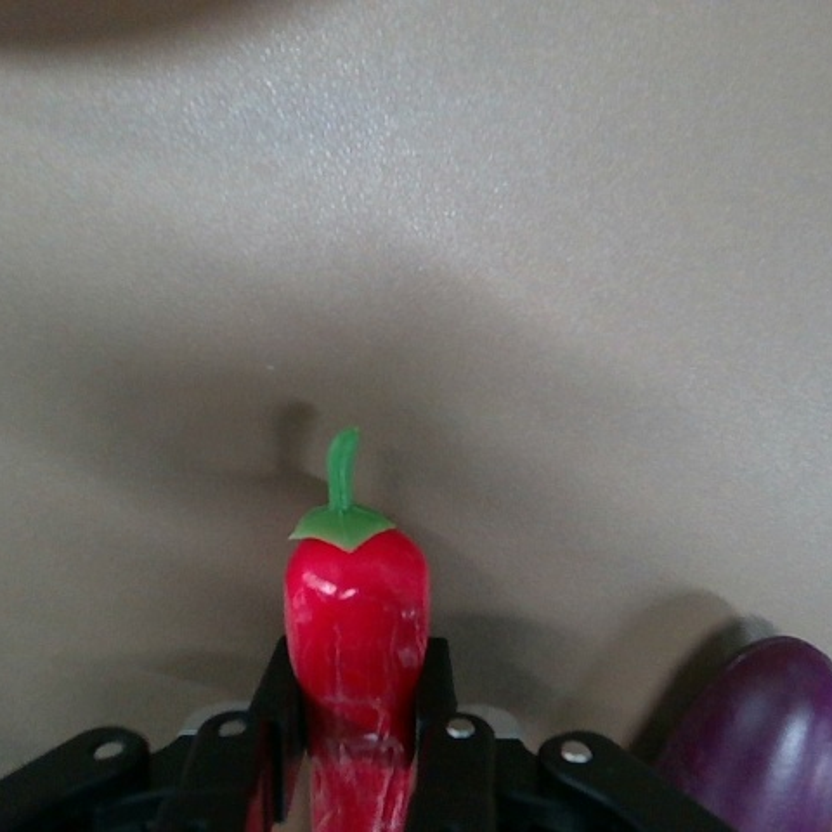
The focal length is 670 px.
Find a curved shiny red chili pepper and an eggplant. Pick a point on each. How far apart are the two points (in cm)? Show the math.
Curved shiny red chili pepper: at (357, 576), depth: about 12.9 cm
Eggplant: at (758, 749), depth: about 14.7 cm
Gap across the image: about 9.7 cm
Depth gap = 14.7 - 12.9 = 1.8 cm
Total distance = sqrt(gap across the image^2 + depth gap^2) = sqrt(9.7^2 + 1.8^2) = 9.9 cm
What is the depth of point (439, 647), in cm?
15.5
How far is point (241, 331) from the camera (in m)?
0.14
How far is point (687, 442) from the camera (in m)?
0.15
